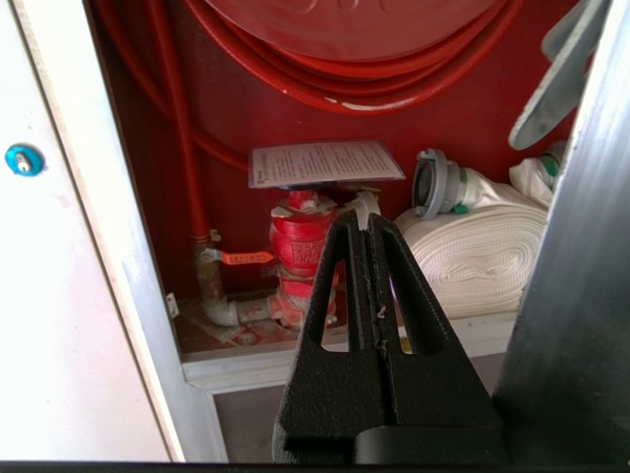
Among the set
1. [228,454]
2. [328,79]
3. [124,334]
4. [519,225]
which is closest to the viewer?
[328,79]

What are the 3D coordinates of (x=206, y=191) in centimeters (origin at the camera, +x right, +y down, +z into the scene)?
(-17.3, -7.3, 68.7)

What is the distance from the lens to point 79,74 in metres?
0.41

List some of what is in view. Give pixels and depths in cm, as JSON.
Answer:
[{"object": "red hydrant valve", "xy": [298, 243], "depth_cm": 61.1}, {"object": "inspection card", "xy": [321, 163], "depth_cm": 58.7}]

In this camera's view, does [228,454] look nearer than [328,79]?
No

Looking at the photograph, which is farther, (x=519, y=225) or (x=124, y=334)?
(x=124, y=334)

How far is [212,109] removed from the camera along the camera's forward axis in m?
0.62

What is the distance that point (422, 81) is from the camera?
0.54m

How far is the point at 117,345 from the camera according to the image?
2.921ft

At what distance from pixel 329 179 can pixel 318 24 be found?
0.18 meters

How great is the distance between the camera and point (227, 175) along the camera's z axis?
678mm

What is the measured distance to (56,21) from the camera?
38.6 cm

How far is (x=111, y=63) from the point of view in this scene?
546mm

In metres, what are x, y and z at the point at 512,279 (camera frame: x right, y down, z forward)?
(0.327, 0.071, 0.695)

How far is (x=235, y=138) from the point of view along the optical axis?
25.60 inches

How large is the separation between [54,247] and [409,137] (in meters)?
0.64

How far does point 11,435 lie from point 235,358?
2.294ft

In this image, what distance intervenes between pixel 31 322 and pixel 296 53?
28.77 inches
